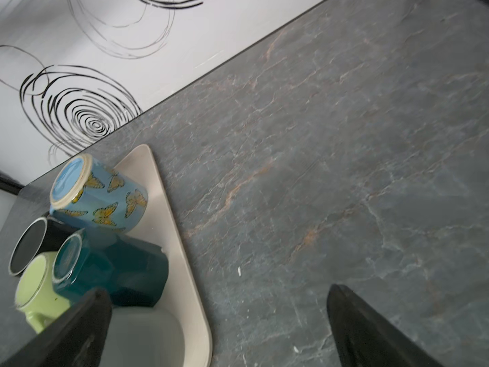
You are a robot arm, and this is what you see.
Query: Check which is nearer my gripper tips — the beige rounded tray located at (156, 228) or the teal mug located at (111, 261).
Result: teal mug
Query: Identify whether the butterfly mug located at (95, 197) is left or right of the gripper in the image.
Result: left
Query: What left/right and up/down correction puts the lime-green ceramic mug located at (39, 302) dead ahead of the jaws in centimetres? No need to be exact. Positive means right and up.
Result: (-20, -15)
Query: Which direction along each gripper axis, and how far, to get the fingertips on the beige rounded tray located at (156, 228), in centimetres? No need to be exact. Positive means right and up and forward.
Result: (-9, -15, 21)
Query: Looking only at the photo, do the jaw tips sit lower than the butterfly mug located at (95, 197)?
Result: yes
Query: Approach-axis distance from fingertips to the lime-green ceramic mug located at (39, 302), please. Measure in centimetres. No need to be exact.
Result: 10
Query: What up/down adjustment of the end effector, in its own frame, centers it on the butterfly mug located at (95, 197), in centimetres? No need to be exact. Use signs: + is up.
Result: -9
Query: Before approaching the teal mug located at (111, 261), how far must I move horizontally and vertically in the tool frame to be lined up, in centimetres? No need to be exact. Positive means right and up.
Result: (-11, -10)
